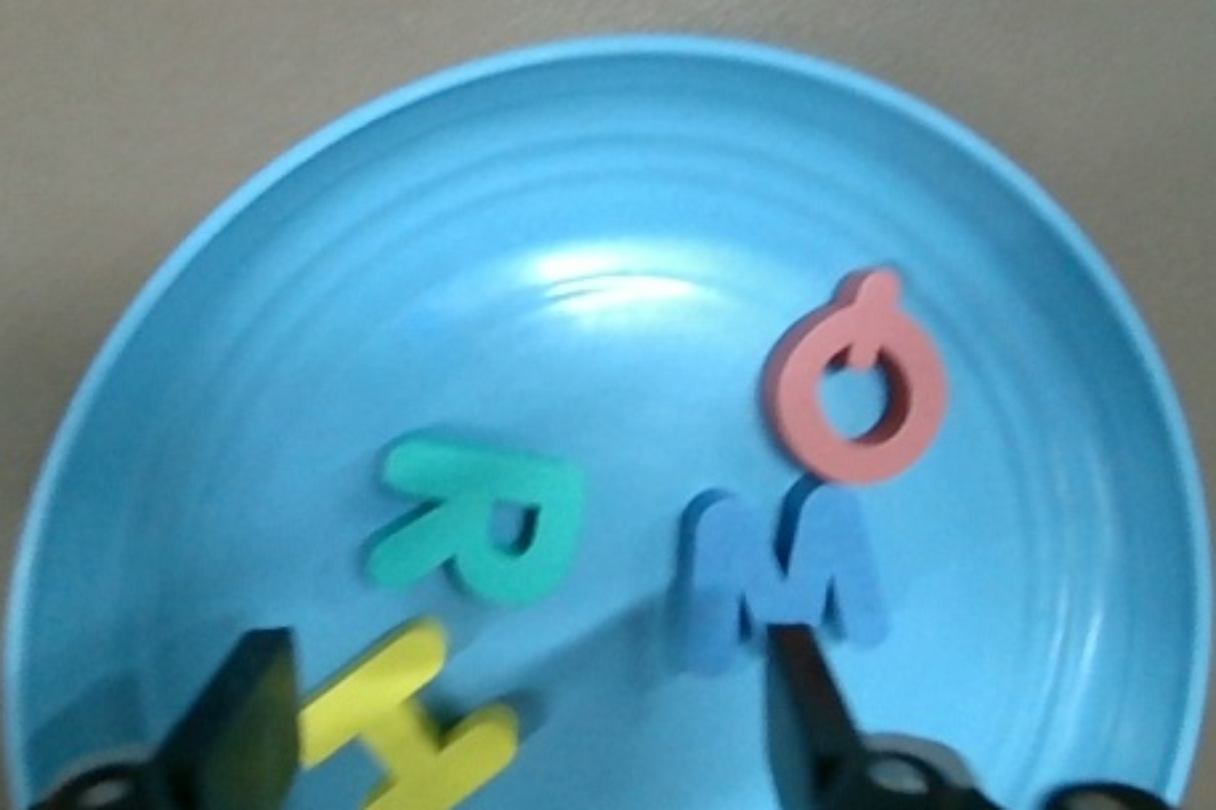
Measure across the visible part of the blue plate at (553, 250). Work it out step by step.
Physical size ≈ 18.7 cm
Edges: (43, 476), (1196, 476)
Apparent size = 1196 - 43 = 1153 px
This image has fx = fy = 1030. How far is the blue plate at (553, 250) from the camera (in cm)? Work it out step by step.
Distance from the camera = focal length · physical size / apparent size = 1030 · 18.7 / 1153 = 16.7 cm
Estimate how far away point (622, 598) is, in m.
0.19
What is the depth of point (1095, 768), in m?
0.19
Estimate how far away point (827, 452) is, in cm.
18.5
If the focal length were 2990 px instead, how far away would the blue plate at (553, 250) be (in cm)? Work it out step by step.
Distance from the camera = focal length · physical size / apparent size = 2990 · 18.7 / 1153 = 48.5 cm
